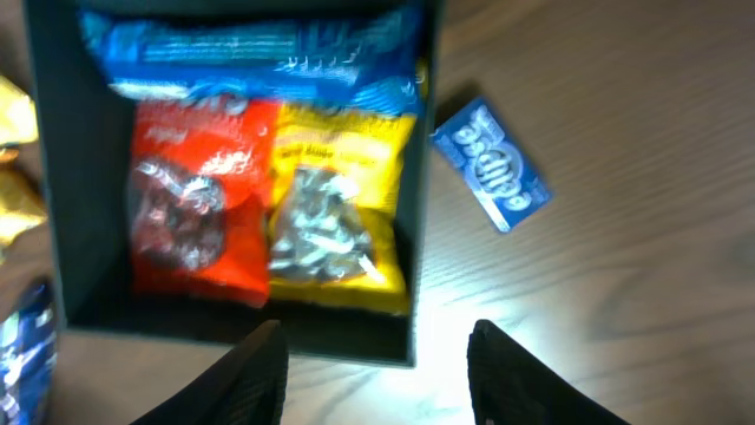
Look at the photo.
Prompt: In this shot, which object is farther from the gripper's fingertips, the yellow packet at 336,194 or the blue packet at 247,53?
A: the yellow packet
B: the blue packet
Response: B

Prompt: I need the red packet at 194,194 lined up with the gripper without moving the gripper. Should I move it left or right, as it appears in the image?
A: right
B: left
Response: A

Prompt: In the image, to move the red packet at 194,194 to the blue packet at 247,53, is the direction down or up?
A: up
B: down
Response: A

